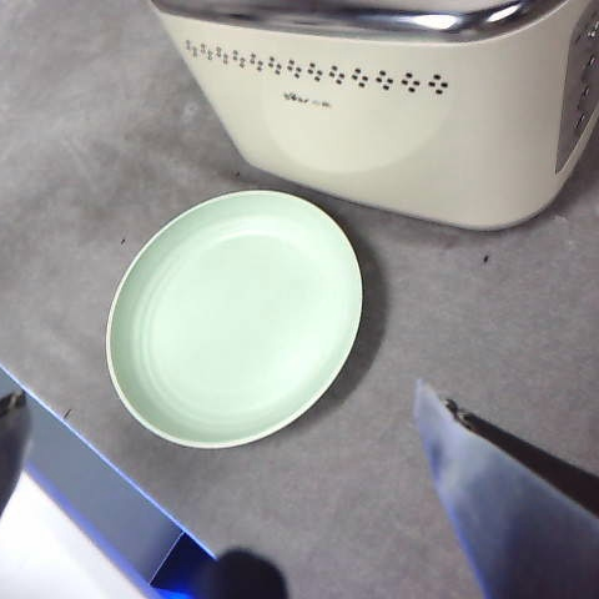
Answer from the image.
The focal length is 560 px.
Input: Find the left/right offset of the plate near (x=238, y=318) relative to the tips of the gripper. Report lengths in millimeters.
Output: 8 mm right
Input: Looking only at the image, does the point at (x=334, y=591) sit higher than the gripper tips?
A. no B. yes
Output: A
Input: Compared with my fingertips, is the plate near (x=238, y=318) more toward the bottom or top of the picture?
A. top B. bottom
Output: A
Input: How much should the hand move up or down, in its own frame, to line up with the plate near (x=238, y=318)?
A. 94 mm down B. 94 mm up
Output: A
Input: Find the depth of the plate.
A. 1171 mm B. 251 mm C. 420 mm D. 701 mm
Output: C
